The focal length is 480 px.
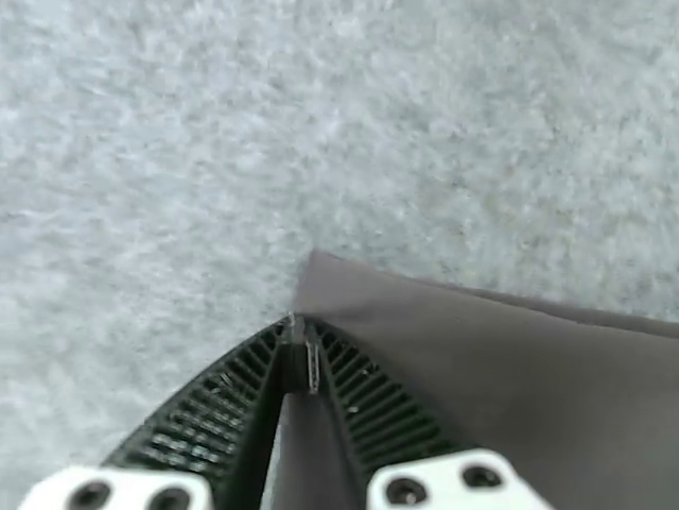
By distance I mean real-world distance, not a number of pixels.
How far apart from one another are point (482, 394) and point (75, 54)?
13.6cm

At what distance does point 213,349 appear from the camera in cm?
12.6

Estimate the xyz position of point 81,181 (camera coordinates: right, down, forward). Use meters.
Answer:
(-0.060, -0.017, 0.118)

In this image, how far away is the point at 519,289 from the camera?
0.135m

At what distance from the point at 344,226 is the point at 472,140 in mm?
42

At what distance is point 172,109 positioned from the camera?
4.70 inches

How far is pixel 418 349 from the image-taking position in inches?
5.13

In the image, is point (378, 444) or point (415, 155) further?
point (415, 155)

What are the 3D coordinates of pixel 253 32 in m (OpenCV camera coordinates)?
(-0.019, -0.054, 0.120)

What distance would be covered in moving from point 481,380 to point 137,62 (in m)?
0.121

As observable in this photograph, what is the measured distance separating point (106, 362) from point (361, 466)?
76 millimetres

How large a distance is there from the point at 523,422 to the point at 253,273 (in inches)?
3.41

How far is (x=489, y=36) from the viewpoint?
0.421 ft

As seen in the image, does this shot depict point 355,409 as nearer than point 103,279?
Yes

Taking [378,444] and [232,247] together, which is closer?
[378,444]

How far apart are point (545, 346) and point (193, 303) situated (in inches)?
3.78

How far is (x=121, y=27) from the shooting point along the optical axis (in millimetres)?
116

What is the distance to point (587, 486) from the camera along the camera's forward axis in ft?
0.464

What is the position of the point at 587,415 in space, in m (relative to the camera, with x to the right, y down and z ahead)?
(0.074, 0.047, 0.138)

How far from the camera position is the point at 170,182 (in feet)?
0.396

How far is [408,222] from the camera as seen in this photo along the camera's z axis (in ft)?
0.426
